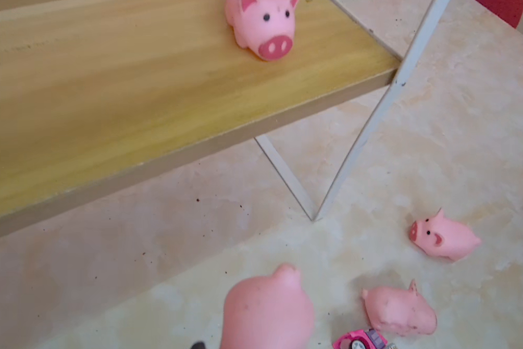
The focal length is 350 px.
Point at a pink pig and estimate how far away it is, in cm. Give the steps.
Location: (259, 10)
Opposite edges: (225, 2), (294, 26)
Span in the image = sqrt((294 - 225)^2 + (26 - 2)^2) = 73 px
Actual span: about 3.7 cm
Depth = focal length * actual span / span in the image = 350 * 3.7 / 73 = 17.7 cm
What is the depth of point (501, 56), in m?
0.490
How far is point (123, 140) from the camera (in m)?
0.141
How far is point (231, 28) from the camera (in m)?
0.191
